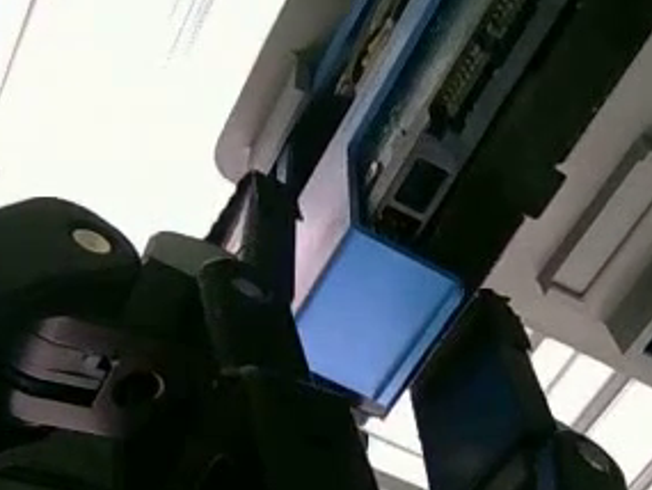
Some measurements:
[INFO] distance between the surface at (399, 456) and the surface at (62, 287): 11.0 in
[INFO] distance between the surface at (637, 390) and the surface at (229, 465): 11.5 in
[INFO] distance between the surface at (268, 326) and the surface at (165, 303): 0.5 in
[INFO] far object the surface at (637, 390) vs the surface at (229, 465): the surface at (637, 390)
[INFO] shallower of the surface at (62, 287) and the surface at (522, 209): the surface at (62, 287)
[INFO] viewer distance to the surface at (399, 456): 14.1 in
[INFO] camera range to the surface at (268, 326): 4.2 in
